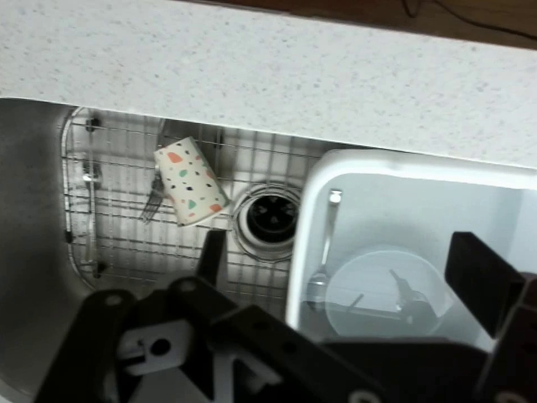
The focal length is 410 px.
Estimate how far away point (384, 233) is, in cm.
60.8
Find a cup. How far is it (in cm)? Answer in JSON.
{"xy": [192, 181], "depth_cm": 55.3}
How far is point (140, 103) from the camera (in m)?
0.373
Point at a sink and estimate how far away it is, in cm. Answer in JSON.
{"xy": [5, 224], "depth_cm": 54.0}
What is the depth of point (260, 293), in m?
0.718
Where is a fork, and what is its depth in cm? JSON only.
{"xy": [154, 199], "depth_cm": 64.6}
